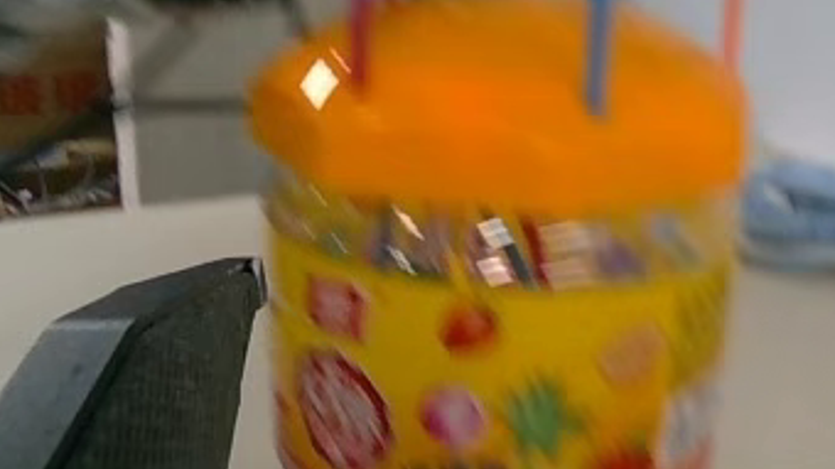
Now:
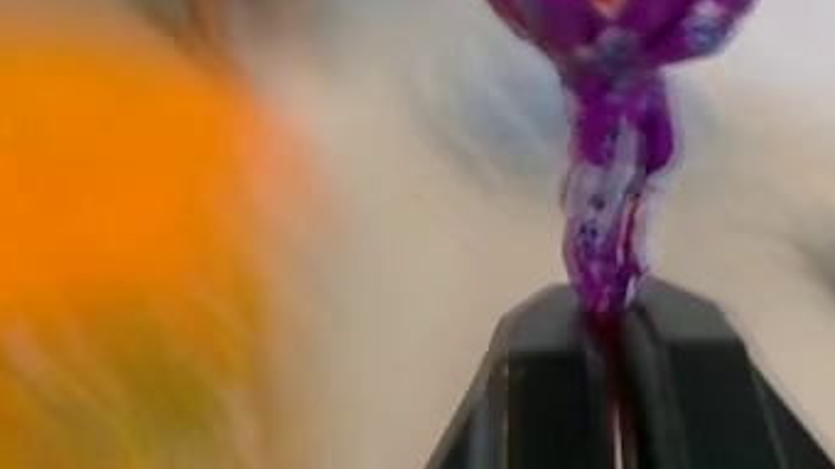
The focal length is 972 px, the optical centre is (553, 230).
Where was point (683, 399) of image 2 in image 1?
on the gripper
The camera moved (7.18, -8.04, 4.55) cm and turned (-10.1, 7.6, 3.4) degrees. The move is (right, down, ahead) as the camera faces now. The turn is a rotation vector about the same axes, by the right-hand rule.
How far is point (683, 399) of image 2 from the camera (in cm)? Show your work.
In image 1: it moves with the camera, so can't triangulate
Depth by eye ≈ 7.2 cm
